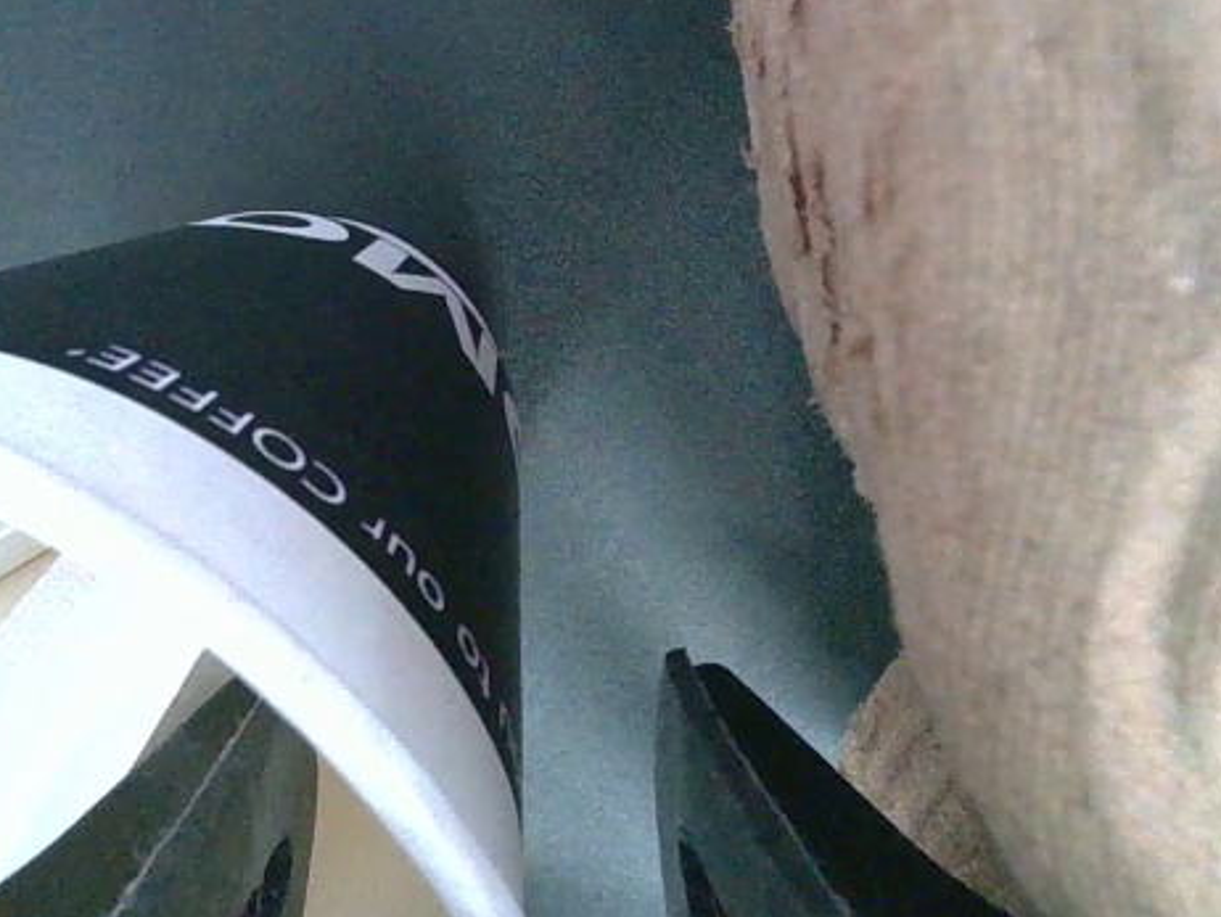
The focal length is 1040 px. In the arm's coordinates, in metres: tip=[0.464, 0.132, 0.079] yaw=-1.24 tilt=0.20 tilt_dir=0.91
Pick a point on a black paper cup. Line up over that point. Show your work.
Black paper cup: pixel (292, 421)
Spot straight below the gripper: (536, 446)
Error right in the picture ~ -0.013 m
Error up in the picture ~ 0.033 m
Picture right, in the arm's axes = (cos(yaw), sin(yaw)) = (cos(-1.24), sin(-1.24)) = (0.325, -0.946)
Picture up, in the arm's axes = (-sin(yaw), cos(yaw)) = (0.946, 0.325)
Move = error right * picture right + error up * picture up = -0.013 * (0.325, -0.946) + 0.033 * (0.946, 0.325) = (0.027, 0.023) m
New position = tip + move = (0.464, 0.132) + (0.027, 0.023) = (0.491, 0.155) m
Distance to move = sqrt(0.027**2 + 0.023**2) = 0.035 m
Lined up before moving (within 0.02 m)? 0.035 >= 0.02, so no
